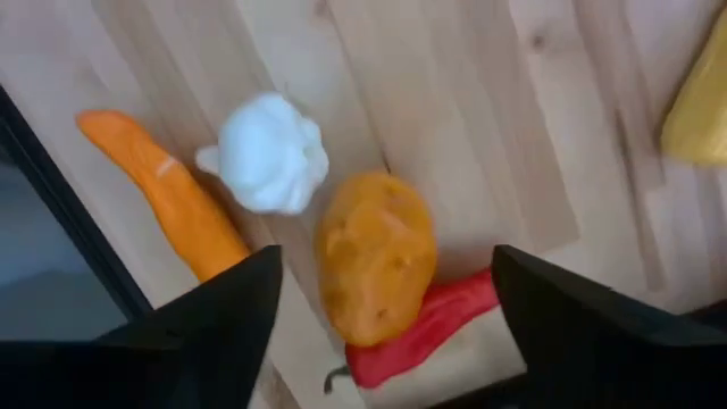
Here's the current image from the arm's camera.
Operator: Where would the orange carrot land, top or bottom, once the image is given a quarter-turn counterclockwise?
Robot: bottom
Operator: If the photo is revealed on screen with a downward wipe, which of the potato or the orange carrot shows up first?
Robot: the orange carrot
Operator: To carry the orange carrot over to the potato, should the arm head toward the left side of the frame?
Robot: no
